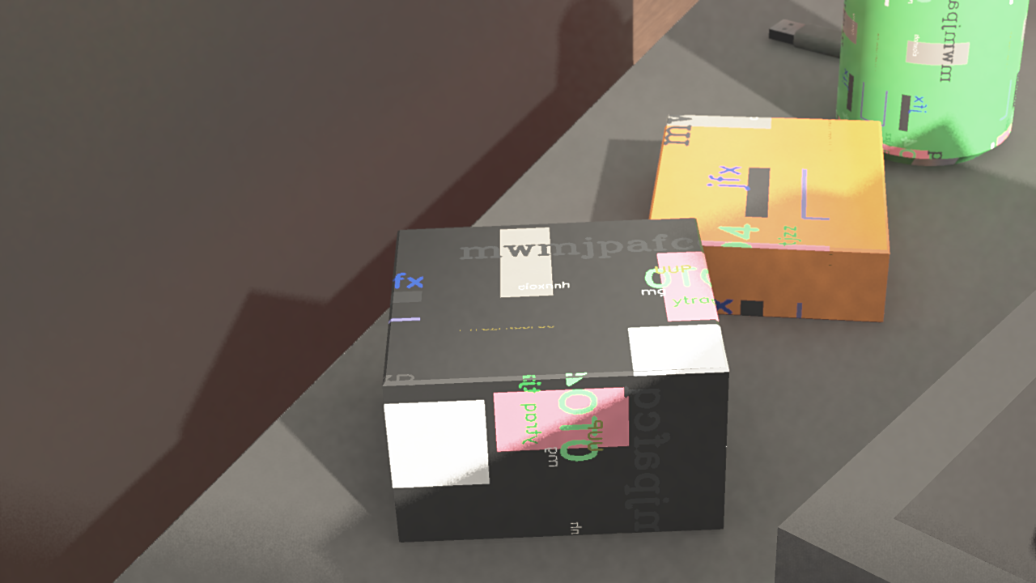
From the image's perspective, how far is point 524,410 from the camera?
39.4cm

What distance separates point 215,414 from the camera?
0.58 meters

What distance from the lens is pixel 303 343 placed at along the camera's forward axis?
2.044ft

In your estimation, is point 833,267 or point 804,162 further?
point 804,162

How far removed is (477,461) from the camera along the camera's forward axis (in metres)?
0.40

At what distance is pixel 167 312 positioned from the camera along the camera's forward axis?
54.0 centimetres

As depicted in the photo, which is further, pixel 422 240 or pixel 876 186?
pixel 876 186

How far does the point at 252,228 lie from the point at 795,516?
1.202 feet

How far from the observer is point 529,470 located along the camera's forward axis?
404 mm

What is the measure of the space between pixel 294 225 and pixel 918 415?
14.73 inches

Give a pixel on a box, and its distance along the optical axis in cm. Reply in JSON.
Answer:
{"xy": [554, 381], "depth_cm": 39.0}

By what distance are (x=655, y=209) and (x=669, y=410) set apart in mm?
123

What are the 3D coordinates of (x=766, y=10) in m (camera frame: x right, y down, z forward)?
(0.108, -0.121, 0.697)

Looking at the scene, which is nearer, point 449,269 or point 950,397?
point 950,397

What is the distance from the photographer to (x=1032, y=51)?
65.2 cm

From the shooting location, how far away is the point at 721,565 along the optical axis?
1.329 feet

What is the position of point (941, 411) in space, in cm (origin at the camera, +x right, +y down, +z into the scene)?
(6.8, 1.9, 25.9)

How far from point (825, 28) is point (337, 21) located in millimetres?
203
